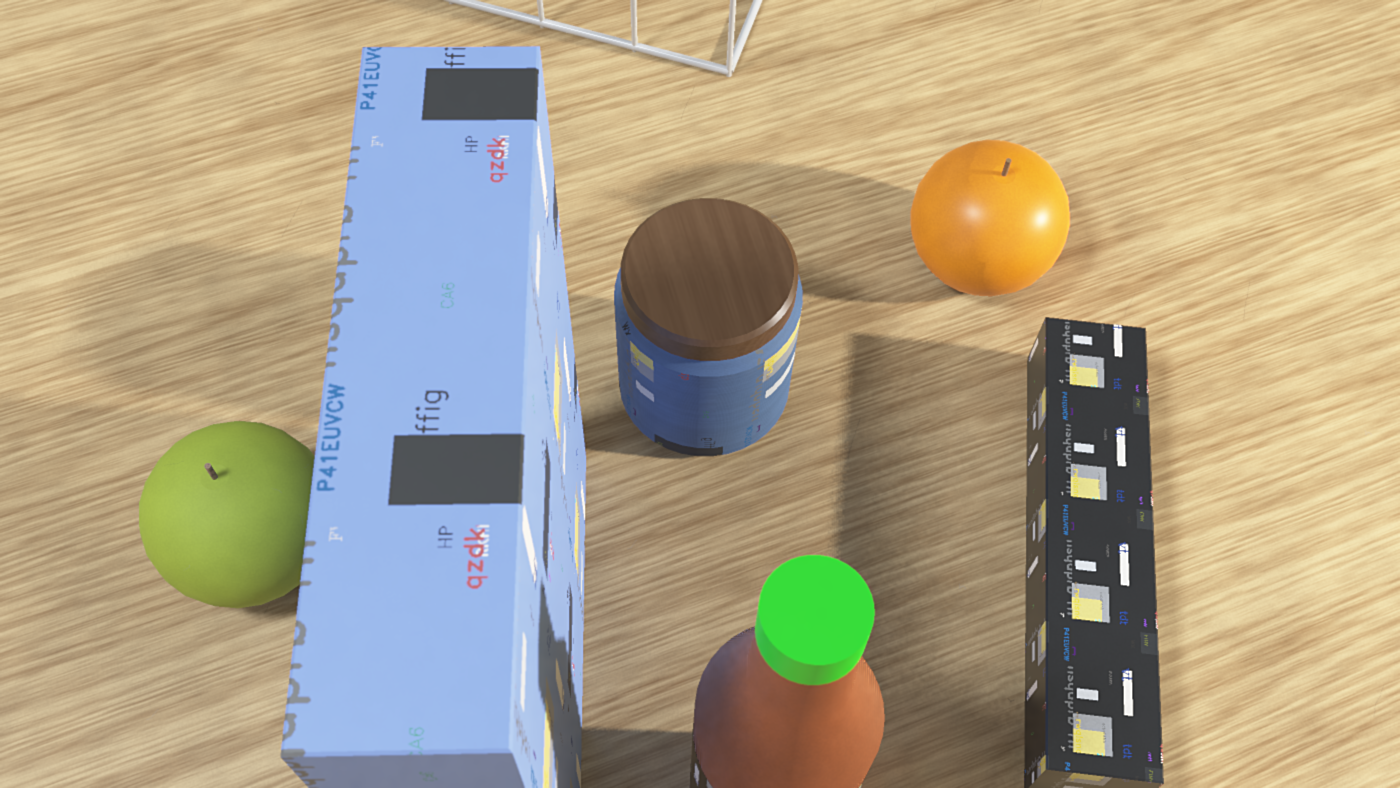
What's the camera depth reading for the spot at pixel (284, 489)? around 56.7 centimetres
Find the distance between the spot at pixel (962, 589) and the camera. around 62.0 centimetres
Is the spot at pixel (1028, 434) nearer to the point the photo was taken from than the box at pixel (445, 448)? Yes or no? no
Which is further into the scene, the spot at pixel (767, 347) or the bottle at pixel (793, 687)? the spot at pixel (767, 347)
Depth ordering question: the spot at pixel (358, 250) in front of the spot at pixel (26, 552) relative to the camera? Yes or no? yes
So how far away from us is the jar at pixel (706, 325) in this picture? around 56.5 centimetres
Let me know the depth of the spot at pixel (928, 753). around 58.5 centimetres
